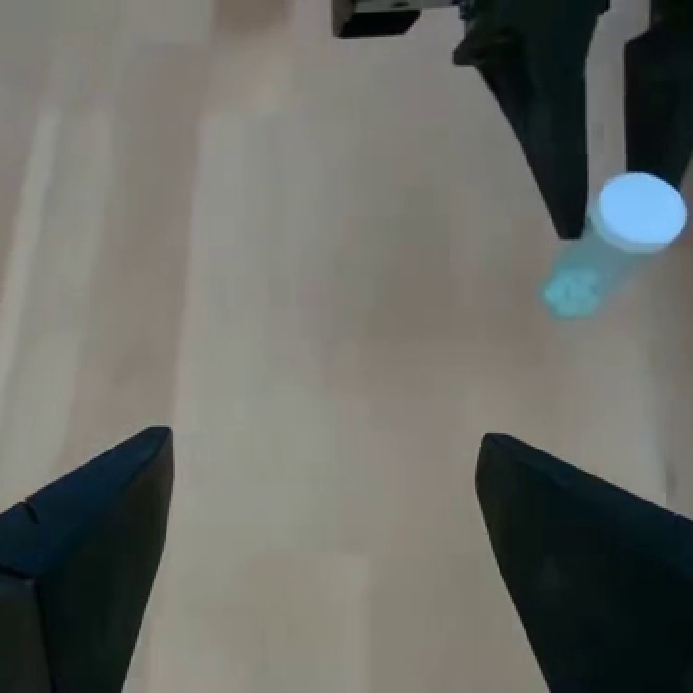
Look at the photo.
how far forward must the claw go to be level with the white cap
[inches]

4.0

Aligning with the white cap. Lateral correction? Vertical correction (inches)? Use signs: + is left and down.

(-4.2, -1.2)

